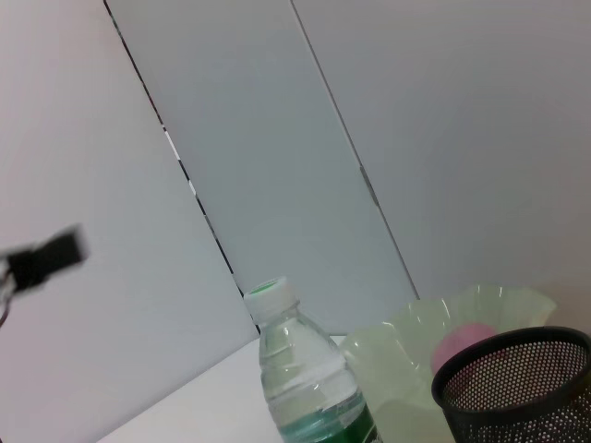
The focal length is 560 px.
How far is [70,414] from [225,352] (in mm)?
242

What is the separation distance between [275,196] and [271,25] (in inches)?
8.74

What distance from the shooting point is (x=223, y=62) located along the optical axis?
2.309ft

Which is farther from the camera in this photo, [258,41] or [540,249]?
[258,41]

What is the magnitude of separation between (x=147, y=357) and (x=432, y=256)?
48.4 centimetres

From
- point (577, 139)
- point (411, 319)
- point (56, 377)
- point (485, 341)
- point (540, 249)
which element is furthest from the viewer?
point (56, 377)

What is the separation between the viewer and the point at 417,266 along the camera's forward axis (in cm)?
59.6

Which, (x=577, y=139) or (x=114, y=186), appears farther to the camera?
(x=114, y=186)

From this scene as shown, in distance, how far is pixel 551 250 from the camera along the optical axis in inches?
18.60

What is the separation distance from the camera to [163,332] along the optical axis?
0.862 meters

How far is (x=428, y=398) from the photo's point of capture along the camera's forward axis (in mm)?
485

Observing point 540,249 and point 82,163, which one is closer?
point 540,249

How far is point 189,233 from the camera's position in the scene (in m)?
0.906

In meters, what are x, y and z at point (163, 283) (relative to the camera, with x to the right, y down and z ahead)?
(-0.214, 0.095, 0.872)

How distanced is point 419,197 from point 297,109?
17.8 centimetres

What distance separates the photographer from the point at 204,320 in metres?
0.898

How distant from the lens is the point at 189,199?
91.4 cm

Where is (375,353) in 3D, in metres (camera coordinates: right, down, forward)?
(0.072, 0.128, 0.549)

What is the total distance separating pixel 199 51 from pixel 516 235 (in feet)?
1.527

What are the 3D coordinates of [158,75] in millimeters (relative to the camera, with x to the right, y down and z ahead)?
(-214, -221, 840)

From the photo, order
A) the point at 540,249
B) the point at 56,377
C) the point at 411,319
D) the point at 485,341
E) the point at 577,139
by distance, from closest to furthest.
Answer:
the point at 485,341
the point at 577,139
the point at 540,249
the point at 411,319
the point at 56,377

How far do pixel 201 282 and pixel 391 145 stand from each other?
1.534 ft

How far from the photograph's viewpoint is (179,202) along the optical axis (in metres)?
0.904
